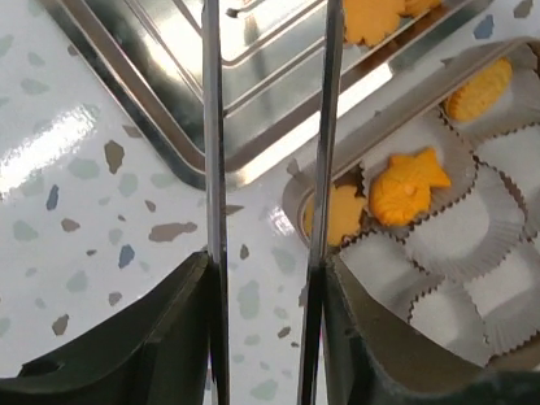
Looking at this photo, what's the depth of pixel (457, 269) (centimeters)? 34.2 cm.
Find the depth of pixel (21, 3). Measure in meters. 0.298 m.
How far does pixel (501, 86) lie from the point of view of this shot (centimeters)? 31.7 cm.
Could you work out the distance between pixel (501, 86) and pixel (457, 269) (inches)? 4.9 in.
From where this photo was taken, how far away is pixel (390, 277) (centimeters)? 33.0 cm.
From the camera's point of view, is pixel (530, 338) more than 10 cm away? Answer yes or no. Yes.
